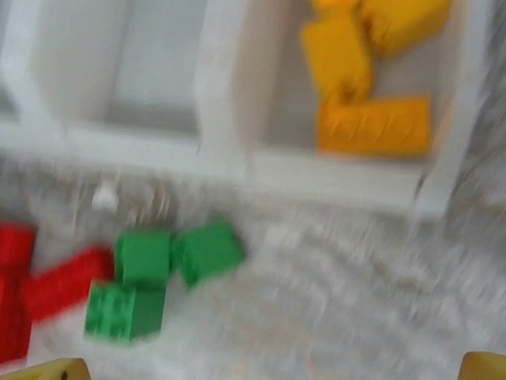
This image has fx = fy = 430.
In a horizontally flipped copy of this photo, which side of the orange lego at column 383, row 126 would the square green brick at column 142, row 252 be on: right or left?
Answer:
right
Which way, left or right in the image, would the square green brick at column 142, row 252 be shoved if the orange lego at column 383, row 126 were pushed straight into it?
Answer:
left
